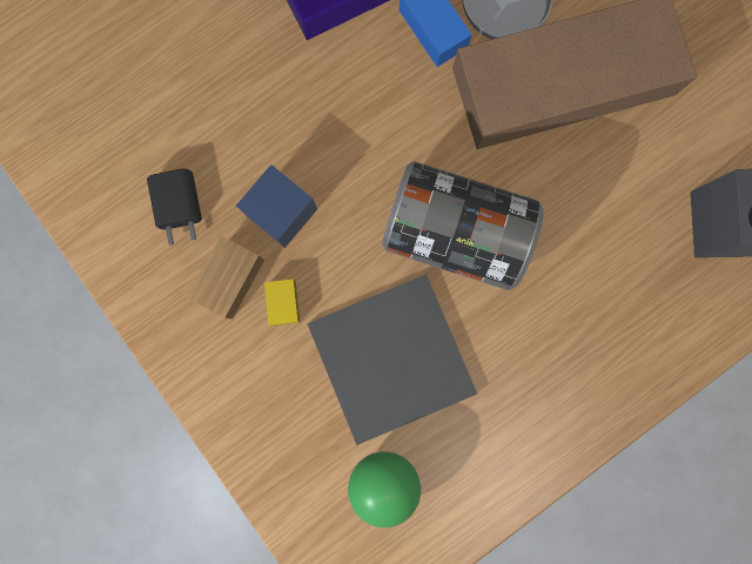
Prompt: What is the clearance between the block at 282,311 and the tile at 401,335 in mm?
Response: 7 millimeters

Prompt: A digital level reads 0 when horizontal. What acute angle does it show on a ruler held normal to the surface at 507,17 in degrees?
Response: 90°

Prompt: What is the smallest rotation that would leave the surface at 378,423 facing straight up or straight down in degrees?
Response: 0°

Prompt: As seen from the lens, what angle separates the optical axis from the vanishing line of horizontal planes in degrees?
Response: 85°

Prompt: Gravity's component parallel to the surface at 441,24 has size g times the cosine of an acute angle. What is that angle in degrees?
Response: 90°

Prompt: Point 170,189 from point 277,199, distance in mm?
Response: 93 millimeters

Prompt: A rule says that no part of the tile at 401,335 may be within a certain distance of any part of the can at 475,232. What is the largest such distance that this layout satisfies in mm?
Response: 13 millimeters

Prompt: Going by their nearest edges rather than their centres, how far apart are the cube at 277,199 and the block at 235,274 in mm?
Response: 18 millimeters

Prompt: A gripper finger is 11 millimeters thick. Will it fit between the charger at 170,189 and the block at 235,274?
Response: yep

